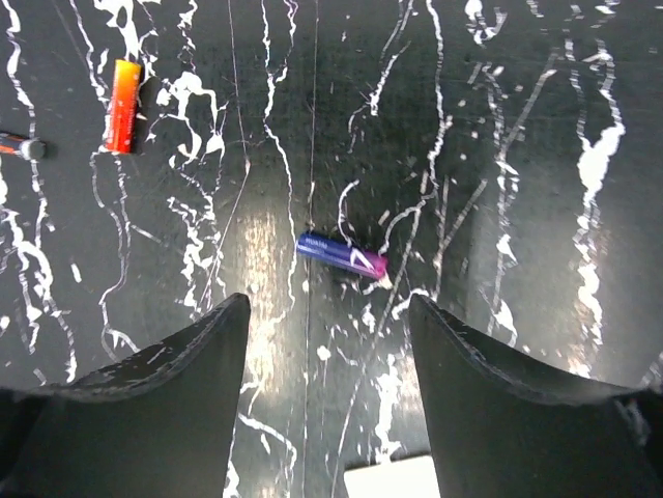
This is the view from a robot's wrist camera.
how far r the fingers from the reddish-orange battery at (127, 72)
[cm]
Roughly 14.8 centimeters.
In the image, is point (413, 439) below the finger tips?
Yes.
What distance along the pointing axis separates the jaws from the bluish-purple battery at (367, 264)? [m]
Roughly 0.036 meters.
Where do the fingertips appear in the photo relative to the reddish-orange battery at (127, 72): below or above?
Below.
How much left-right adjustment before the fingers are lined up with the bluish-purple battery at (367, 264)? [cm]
1.6 centimeters right.
